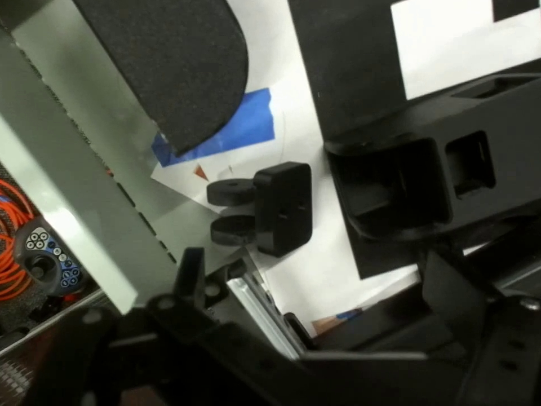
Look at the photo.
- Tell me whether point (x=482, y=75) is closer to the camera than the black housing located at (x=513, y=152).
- no
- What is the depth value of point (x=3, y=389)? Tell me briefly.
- Point (x=3, y=389) is at a depth of 69.1 cm.
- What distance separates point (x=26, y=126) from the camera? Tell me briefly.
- The camera sees point (x=26, y=126) at a depth of 14.4 cm.
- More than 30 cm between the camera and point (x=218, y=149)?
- no
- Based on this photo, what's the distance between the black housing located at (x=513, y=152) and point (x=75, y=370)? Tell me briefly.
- From the black housing located at (x=513, y=152) to point (x=75, y=370) it is 16.1 cm.
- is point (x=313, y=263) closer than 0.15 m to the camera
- no
